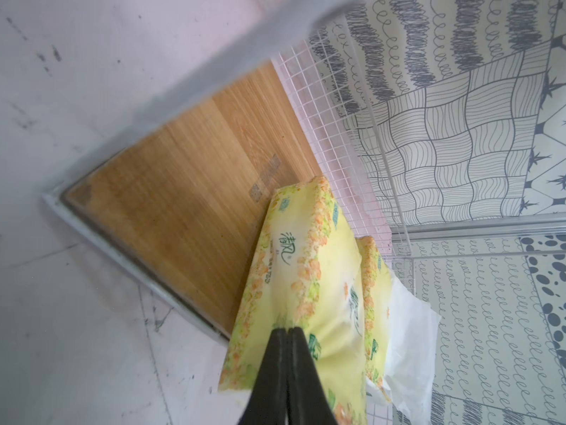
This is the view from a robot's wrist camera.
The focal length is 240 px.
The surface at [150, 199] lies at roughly 11.4 cm from the camera.
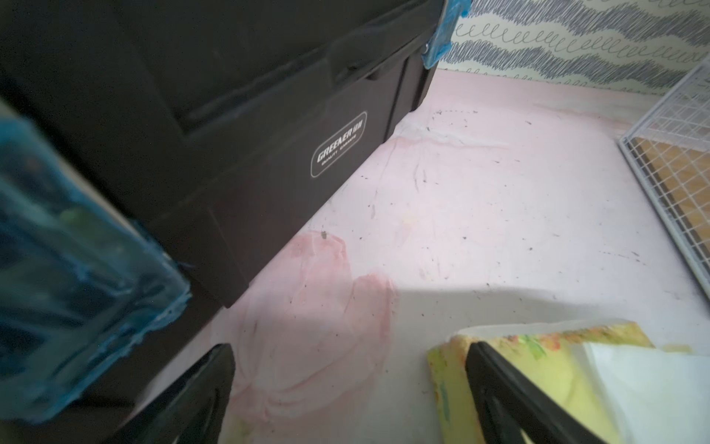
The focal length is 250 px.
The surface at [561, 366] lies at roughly 9.8 cm from the camera.
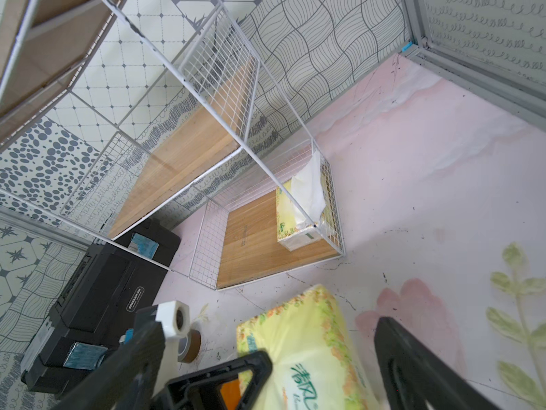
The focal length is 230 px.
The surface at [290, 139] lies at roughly 63.5 cm from the camera.
